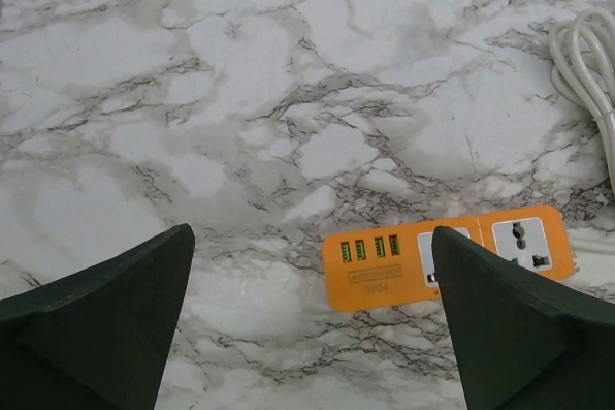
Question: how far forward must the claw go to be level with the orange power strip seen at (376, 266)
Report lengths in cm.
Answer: 4.2cm.

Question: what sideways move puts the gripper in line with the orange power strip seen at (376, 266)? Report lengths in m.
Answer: 0.035m to the right.

